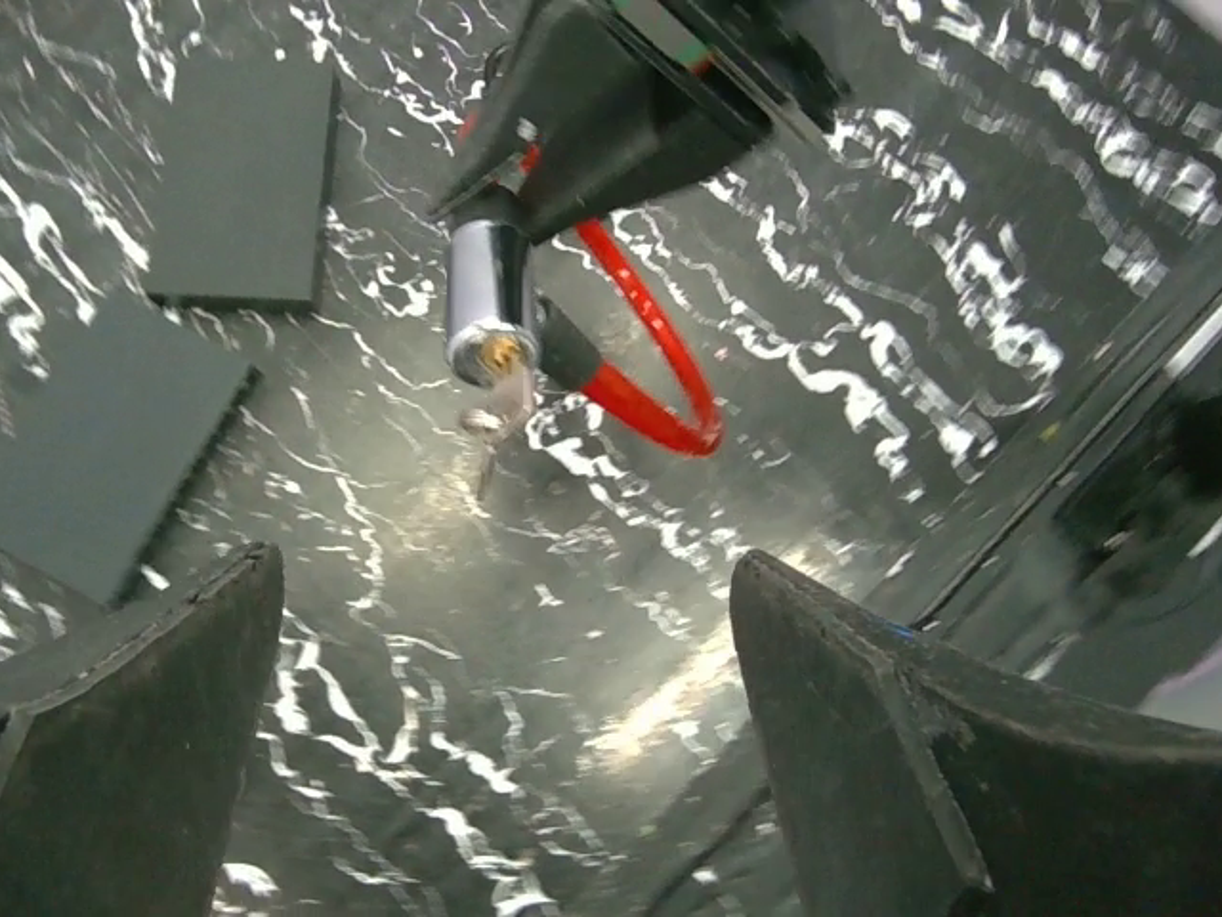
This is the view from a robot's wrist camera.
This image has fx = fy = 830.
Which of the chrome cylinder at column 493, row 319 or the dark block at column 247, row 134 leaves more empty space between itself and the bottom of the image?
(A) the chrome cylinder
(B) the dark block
B
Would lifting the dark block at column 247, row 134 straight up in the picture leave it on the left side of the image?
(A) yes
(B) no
A
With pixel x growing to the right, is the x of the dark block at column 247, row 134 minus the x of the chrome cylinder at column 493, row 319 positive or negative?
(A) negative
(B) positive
A
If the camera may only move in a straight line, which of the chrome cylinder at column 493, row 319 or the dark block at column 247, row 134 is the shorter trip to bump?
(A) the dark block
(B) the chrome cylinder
B
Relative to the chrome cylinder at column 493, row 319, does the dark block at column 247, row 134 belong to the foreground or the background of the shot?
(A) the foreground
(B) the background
B
